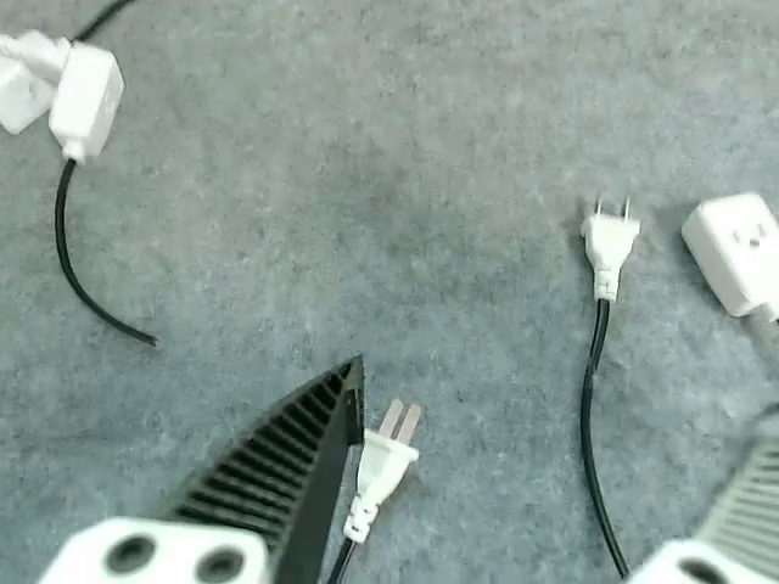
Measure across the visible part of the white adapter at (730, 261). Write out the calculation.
True span ~ 5.2 cm
Opposite edges: (730, 196), (730, 313)
Span in the image = 313 - 196 = 117 px
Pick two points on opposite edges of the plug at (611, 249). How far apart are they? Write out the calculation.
True span ~ 1.9 cm
Opposite edges: (586, 240), (627, 255)
Span in the image = sqrt((627 - 586)**2 + (255 - 240)**2) = 44 px
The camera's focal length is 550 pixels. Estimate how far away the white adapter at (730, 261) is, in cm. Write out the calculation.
Depth = focal length * true span / span in the image = 550 * 5.2 / 117 = 24.4 cm
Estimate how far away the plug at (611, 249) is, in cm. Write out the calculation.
Depth = focal length * true span / span in the image = 550 * 1.9 / 44 = 23.8 cm
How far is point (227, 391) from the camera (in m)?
0.23
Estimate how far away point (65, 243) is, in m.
0.27
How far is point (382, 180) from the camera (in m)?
0.28
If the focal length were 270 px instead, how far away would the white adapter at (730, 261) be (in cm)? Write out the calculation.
Depth = focal length * true span / span in the image = 270 * 5.2 / 117 = 12.0 cm
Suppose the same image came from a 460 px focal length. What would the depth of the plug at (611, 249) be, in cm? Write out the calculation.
Depth = focal length * true span / span in the image = 460 * 1.9 / 44 = 19.9 cm
